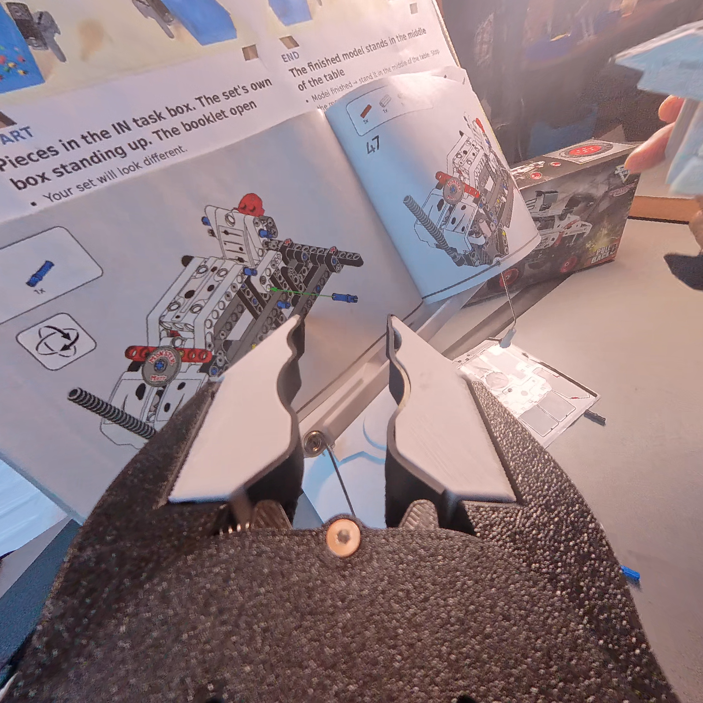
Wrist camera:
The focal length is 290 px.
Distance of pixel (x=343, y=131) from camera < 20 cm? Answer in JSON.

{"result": true}

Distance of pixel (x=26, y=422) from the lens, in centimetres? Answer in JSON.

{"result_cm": 10.3}

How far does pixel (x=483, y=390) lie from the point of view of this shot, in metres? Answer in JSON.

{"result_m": 0.092}

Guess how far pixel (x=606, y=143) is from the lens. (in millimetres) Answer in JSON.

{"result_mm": 370}

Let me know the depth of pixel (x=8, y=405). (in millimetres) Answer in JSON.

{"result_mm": 101}

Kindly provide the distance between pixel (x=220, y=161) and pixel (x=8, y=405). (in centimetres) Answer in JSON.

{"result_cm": 12.3}

